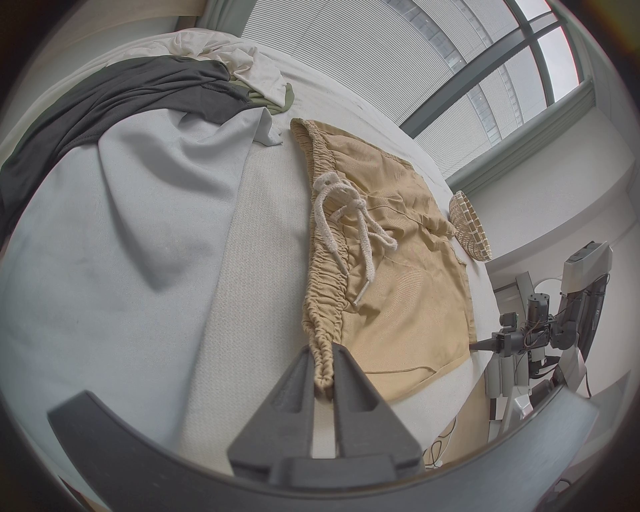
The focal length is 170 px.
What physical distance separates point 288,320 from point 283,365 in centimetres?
3.2

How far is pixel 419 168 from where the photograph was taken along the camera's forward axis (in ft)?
1.914

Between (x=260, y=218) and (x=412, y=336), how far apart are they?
0.202 metres

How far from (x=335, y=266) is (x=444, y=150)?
178.0 centimetres

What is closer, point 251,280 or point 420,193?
point 251,280

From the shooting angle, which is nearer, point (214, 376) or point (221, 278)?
point (214, 376)

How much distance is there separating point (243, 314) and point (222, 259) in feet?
0.135

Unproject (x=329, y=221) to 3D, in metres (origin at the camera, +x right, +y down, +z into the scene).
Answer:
(0.009, -0.031, 0.150)

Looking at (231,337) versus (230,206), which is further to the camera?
(230,206)

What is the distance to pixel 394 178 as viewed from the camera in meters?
0.258

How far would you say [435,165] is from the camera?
1142 millimetres

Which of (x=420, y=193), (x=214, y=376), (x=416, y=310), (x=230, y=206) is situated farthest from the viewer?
(x=420, y=193)

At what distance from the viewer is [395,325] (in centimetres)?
15.9

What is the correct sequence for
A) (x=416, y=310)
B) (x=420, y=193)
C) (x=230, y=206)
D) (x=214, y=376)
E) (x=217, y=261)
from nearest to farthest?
(x=214, y=376) < (x=217, y=261) < (x=230, y=206) < (x=416, y=310) < (x=420, y=193)

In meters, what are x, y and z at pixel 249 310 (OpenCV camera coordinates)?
(-0.047, 0.037, 0.110)

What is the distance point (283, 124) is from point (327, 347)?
11.44 inches

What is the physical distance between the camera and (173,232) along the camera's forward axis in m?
0.087

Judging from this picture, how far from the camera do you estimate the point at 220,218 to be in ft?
0.385

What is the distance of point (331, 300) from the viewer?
10.8 centimetres

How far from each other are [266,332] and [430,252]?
303 mm

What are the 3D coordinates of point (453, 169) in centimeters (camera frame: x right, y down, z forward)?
(132.9, -85.7, 132.0)

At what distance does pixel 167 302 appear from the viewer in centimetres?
7.6

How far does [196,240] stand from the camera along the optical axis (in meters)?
0.098
